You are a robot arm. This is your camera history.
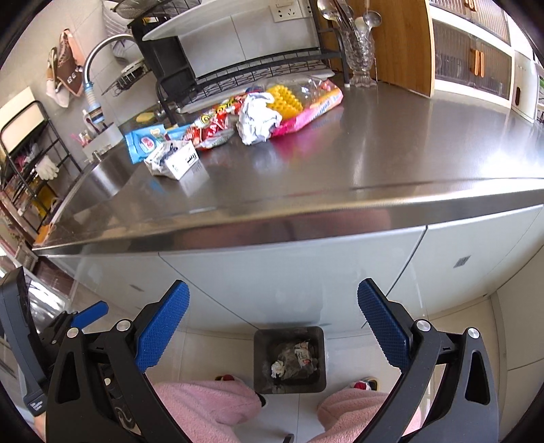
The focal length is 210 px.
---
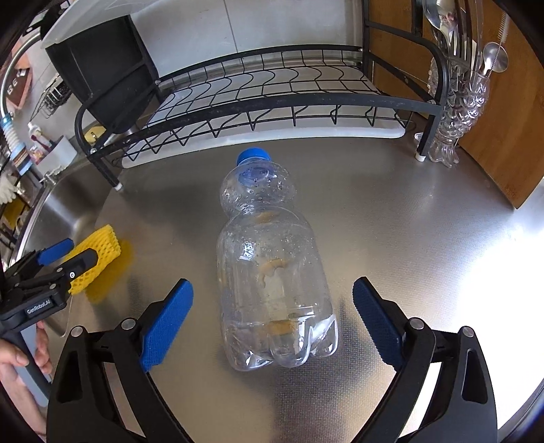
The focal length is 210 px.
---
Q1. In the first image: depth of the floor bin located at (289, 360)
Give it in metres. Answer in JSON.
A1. {"result_m": 0.594}

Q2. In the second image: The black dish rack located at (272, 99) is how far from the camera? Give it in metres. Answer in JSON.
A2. {"result_m": 0.142}

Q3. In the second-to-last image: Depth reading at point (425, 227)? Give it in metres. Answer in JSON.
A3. {"result_m": 0.195}

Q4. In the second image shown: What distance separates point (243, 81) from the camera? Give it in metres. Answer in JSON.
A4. {"result_m": 0.271}

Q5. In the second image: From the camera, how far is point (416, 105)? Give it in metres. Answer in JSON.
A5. {"result_m": 0.126}

